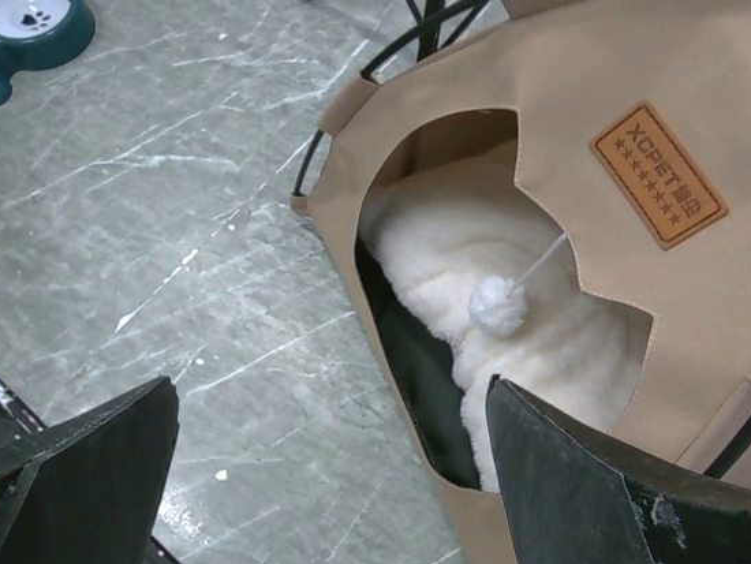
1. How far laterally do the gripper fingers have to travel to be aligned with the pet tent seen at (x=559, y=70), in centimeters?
10.7 centimeters right.
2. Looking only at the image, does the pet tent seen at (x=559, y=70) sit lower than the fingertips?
No.
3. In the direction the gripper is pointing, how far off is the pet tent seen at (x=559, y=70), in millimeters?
184 millimeters.
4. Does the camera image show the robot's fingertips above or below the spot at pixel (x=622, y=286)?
Below.
